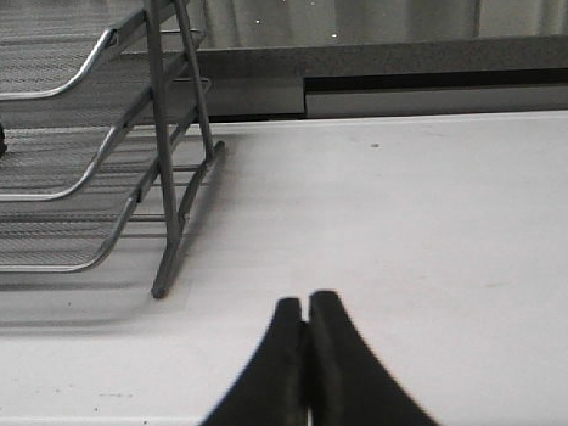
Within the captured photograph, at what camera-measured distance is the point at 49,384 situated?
1.261ft

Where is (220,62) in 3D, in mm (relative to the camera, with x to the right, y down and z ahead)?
(-78, -184, 725)

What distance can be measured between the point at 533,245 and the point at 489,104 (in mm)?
293

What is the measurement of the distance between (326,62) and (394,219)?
10.36 inches

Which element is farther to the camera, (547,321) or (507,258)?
(507,258)

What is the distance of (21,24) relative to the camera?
1.953 ft

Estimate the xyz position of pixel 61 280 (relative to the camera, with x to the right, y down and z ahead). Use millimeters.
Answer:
(-174, 52, 481)

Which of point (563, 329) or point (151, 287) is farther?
point (151, 287)

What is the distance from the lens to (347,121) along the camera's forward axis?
0.742 metres

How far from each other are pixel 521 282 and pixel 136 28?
33.5 cm

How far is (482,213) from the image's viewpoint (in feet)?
1.731

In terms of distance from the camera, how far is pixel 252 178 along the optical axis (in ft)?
2.032

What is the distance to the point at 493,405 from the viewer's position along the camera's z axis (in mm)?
340

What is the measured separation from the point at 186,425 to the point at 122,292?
0.471ft

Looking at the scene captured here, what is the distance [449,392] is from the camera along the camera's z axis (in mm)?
352

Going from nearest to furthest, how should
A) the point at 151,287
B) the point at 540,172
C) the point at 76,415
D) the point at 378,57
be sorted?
the point at 76,415
the point at 151,287
the point at 540,172
the point at 378,57

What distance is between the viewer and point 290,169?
634 mm

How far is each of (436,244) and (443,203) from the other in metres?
0.071

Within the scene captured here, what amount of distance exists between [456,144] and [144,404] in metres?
0.451

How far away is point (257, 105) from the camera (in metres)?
0.750

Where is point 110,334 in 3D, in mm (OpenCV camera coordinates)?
(-118, 82, 420)

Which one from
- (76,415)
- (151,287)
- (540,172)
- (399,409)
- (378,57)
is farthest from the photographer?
(378,57)

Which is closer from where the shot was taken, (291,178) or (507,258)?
(507,258)
